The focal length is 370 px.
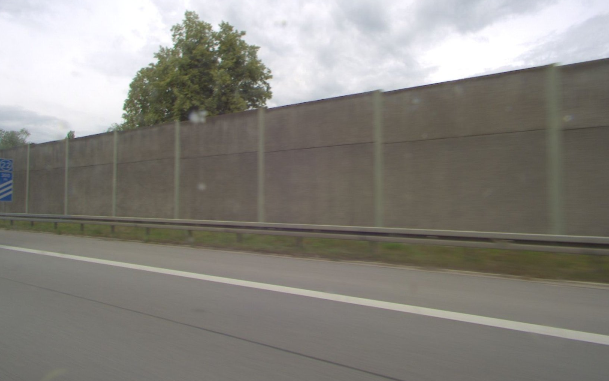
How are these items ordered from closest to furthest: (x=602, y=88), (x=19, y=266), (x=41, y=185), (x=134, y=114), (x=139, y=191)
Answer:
(x=19, y=266) < (x=602, y=88) < (x=139, y=191) < (x=41, y=185) < (x=134, y=114)

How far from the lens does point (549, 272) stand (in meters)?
6.89

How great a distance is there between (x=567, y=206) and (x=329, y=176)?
5.71m

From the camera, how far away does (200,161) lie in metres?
13.5

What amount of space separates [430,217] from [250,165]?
5.98m

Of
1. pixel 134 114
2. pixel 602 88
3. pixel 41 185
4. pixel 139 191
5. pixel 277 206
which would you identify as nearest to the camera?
pixel 602 88

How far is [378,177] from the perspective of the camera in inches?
405

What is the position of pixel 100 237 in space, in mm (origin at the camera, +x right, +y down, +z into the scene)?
(-7548, 1663, 13211)

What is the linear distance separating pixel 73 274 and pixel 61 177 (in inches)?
559

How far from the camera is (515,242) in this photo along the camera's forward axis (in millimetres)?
7046

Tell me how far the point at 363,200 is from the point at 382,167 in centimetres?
104

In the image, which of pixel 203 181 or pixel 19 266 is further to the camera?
pixel 203 181

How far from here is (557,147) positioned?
8.41m

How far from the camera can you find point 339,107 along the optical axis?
10.9 metres

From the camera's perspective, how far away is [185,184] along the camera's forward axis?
13.9 meters

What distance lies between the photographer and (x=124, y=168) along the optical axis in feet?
51.9

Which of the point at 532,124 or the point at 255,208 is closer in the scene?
the point at 532,124

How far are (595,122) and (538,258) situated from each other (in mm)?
3067

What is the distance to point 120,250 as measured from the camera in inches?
384

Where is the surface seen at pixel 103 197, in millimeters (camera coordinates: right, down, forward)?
(-9215, 325, 16426)

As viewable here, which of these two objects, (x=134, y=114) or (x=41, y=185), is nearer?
(x=41, y=185)

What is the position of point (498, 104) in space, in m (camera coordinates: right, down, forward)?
(4.60, -1.95, 8.97)

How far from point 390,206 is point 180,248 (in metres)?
5.96
